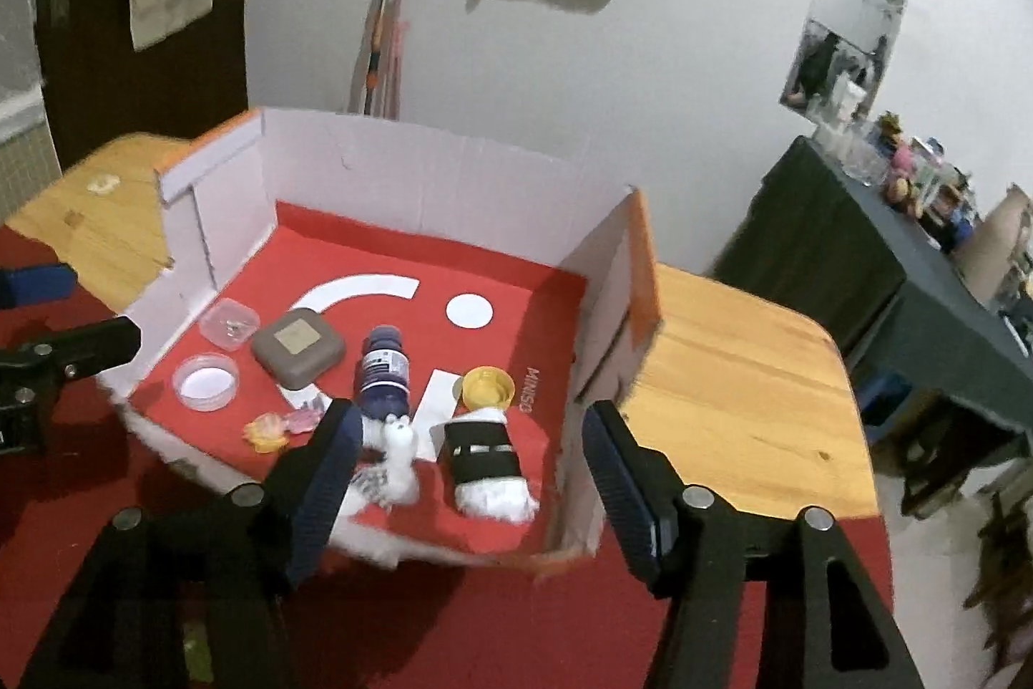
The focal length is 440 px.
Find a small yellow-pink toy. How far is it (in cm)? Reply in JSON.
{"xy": [273, 430], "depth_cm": 20.7}
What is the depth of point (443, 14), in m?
1.091
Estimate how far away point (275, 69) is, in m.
1.360
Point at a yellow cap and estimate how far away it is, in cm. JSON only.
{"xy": [488, 388], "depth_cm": 26.1}
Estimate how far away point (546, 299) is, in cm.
33.3
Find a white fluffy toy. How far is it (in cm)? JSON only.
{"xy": [395, 455], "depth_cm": 21.0}
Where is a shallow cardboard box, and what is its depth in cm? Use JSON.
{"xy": [431, 175], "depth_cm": 31.1}
